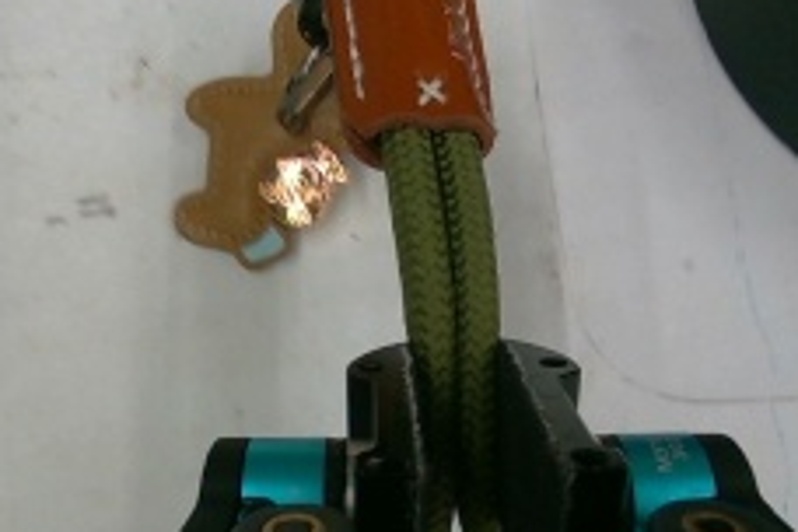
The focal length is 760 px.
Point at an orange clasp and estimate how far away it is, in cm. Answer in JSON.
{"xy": [400, 5], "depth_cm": 10.0}
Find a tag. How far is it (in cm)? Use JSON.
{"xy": [278, 173], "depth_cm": 16.5}
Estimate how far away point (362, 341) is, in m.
0.159
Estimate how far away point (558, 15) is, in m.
0.167
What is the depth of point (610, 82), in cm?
16.4
